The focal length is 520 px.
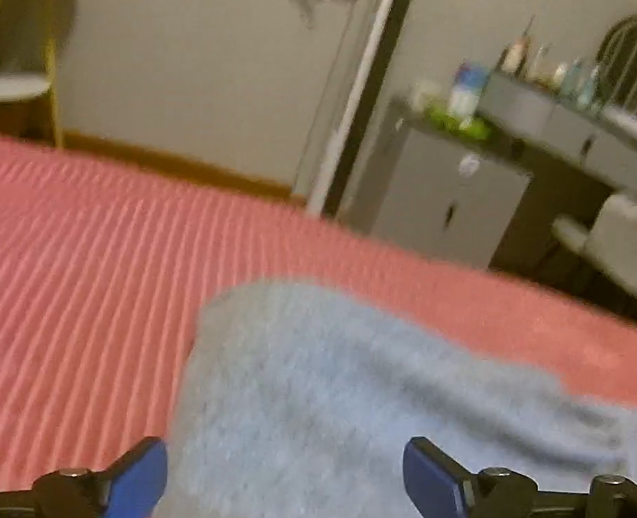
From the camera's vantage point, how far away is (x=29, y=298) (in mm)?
358

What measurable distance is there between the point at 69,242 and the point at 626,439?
1.567 ft

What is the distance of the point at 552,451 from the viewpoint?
0.291 meters

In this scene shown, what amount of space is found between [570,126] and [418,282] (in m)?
1.180

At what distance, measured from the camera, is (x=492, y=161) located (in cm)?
152.5

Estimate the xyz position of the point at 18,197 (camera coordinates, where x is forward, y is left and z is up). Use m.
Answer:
(0.473, 0.303, 0.071)

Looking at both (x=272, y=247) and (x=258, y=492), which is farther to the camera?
(x=272, y=247)

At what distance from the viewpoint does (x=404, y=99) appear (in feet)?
5.798

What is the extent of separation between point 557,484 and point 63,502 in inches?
11.62

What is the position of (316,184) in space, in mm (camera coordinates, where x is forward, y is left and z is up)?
(1797, 7, 257)

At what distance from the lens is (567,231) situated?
1.578 meters

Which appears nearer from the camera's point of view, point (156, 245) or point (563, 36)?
point (156, 245)

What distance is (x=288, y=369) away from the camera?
28.3cm

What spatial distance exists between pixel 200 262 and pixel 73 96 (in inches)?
67.38

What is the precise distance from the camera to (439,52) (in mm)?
1730

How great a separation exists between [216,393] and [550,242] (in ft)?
5.404

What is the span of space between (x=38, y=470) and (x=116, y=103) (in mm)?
1868

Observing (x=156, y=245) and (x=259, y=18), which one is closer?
(x=156, y=245)

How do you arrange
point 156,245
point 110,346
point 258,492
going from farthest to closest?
point 156,245, point 110,346, point 258,492

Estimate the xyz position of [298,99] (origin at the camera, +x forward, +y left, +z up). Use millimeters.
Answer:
(1869, 67, 585)

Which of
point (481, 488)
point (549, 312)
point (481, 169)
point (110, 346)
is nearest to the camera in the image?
point (481, 488)

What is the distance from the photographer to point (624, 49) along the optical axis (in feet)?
5.372

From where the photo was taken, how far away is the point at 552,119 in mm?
1457
